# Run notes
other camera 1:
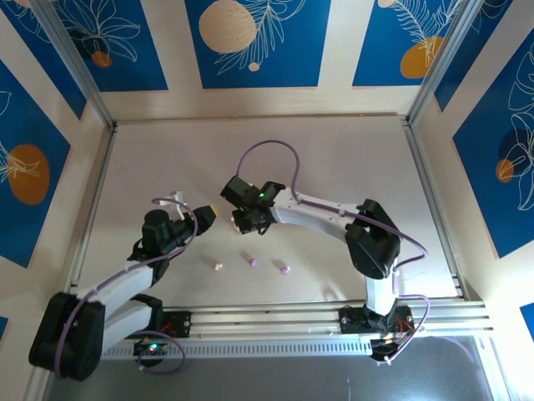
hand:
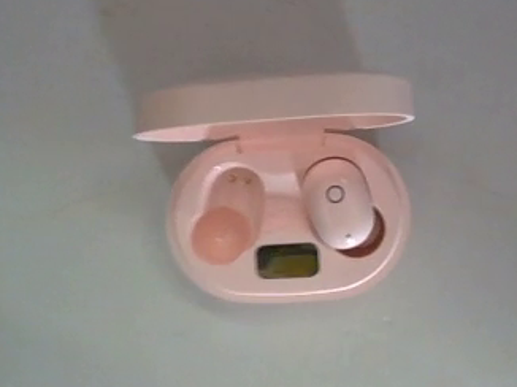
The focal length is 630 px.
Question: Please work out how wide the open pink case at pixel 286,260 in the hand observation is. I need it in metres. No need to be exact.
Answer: 0.06m, roughly.

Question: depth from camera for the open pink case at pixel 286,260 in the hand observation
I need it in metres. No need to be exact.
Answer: Estimated at 0.15m.

